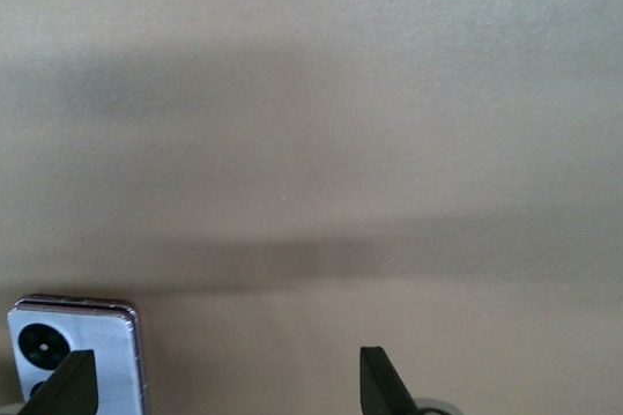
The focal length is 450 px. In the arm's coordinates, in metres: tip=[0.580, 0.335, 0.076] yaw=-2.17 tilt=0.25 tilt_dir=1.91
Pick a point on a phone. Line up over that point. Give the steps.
Phone: pixel (51, 326)
Spot straight below the gripper: (257, 260)
Gap right in the picture ≈ -0.115 m
Gap up in the picture ≈ -0.040 m
Picture right, in the arm's axes = (cos(yaw), sin(yaw)) = (cos(-2.17), sin(-2.17)) = (-0.564, -0.826)
Picture up, in the arm's axes = (-sin(yaw), cos(yaw)) = (0.826, -0.564)
Move = gap right * picture right + gap up * picture up = -0.115 * (-0.564, -0.826) + (-0.040) * (0.826, -0.564) = (0.032, 0.118) m
Goal = tip + move = (0.580, 0.335) + (0.032, 0.118) = (0.612, 0.453) m
Length of the move = sqrt(0.032^2 + 0.118^2) = 0.122 m
Lined up before the move (within 0.02 m)? 0.122 >= 0.02, so no
